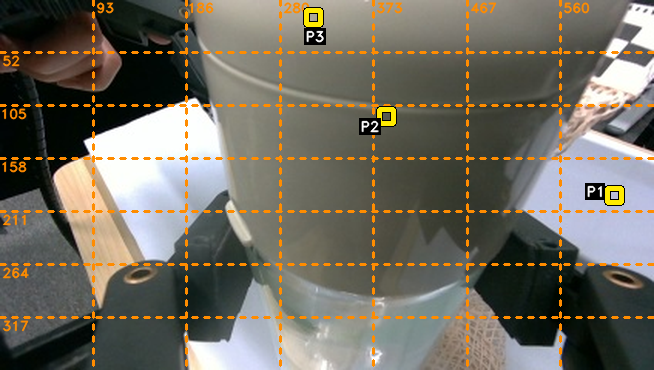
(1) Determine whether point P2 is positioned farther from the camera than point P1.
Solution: No
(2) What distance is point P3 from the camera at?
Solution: About 41 millimetres
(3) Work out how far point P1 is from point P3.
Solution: About 434 millimetres
